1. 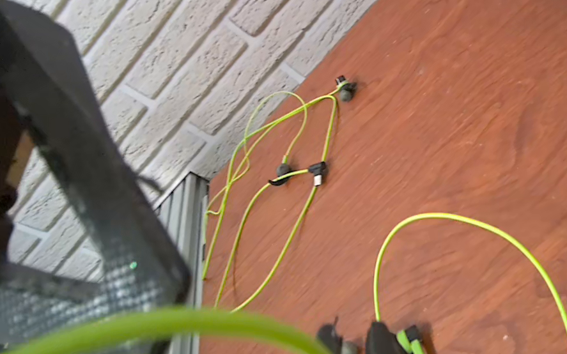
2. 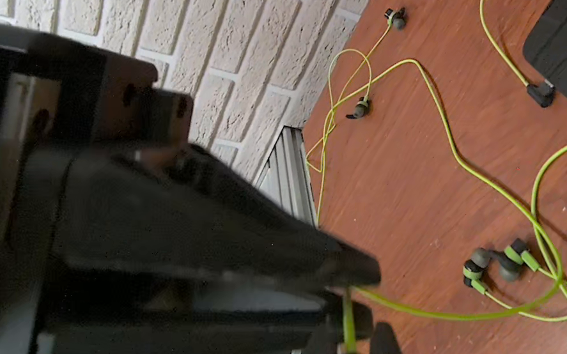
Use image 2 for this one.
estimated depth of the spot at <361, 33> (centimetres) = 50.8
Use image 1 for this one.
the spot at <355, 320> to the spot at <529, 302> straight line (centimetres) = 11.9
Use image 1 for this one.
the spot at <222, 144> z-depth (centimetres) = 63.0
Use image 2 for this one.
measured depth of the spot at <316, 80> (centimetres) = 64.8
